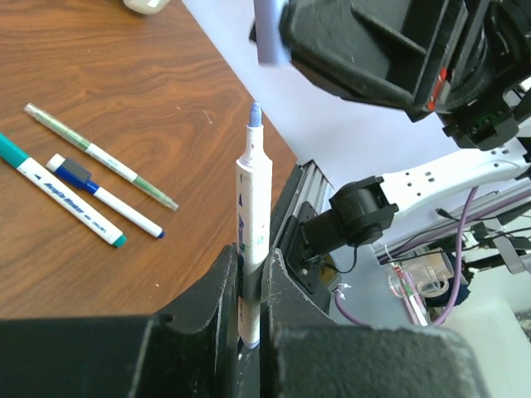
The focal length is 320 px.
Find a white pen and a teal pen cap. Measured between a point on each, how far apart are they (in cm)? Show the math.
White pen: at (65, 169), depth ≈ 25.2 cm
Teal pen cap: at (12, 153), depth ≈ 22.9 cm
Gap in the image plane ≈ 2.6 cm
Depth gap = 25.2 - 22.9 = 2.3 cm
Distance = sqrt(gap in the image plane^2 + depth gap^2) = sqrt(2.6^2 + 2.3^2) = 3.5 cm
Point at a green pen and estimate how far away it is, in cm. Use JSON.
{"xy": [41, 116], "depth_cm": 26.5}
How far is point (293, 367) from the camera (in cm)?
3.4
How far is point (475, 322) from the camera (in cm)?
242.1
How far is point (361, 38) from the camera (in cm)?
13.5
